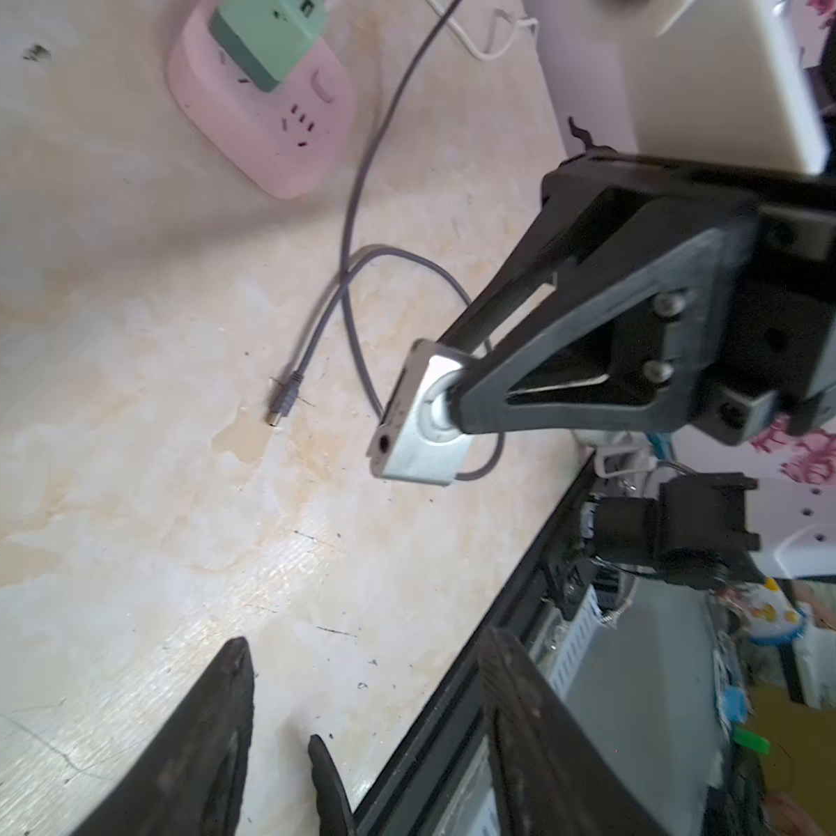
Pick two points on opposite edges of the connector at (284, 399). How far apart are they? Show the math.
True size ~ 3.3 cm
Opposite edges: (273, 425), (298, 371)
Size in the image = sqrt((298 - 273)**2 + (425 - 371)**2) = 60 px
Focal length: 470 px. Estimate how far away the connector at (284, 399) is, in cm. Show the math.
Depth = focal length * true size / size in the image = 470 * 3.3 / 60 = 25.9 cm
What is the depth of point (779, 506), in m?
0.361
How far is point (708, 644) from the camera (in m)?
0.718
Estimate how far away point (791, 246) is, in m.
0.117
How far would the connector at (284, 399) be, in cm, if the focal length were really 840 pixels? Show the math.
Depth = focal length * true size / size in the image = 840 * 3.3 / 60 = 46.2 cm
